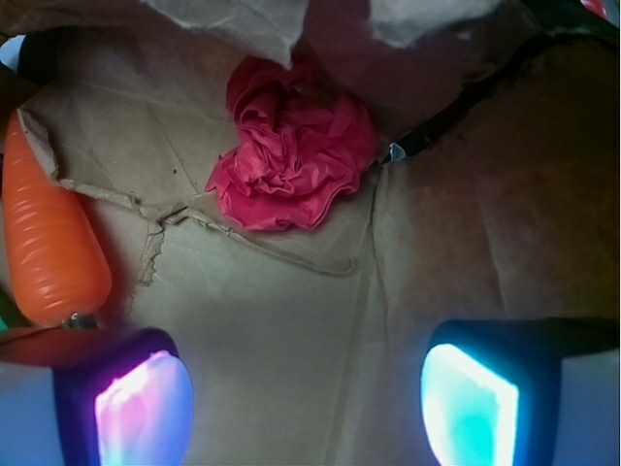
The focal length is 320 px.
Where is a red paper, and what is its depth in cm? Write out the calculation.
Pixel: (303, 152)
Opposite edges: (278, 229), (312, 69)
Apparent size = sqrt((312 - 278)^2 + (229 - 69)^2) = 164 px
Physical size ≈ 5.4 cm
Depth = focal length * physical size / apparent size = 320 * 5.4 / 164 = 10.5 cm
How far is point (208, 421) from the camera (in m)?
0.116
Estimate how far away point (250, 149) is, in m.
0.102
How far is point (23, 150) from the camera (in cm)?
10.7
